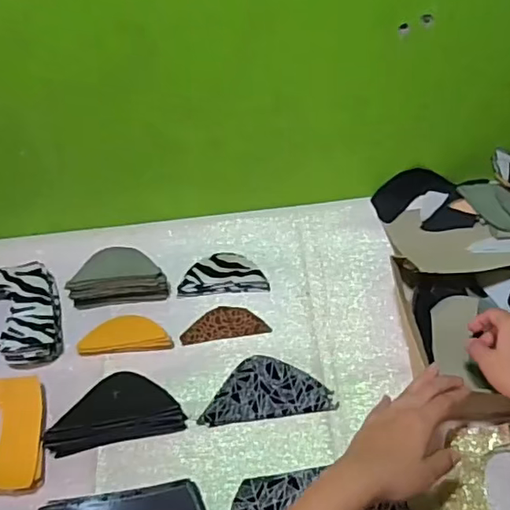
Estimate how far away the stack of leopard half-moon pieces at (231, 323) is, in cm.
69.4
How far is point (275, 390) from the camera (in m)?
0.63
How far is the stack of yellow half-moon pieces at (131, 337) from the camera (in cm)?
67.6
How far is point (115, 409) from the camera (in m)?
0.60
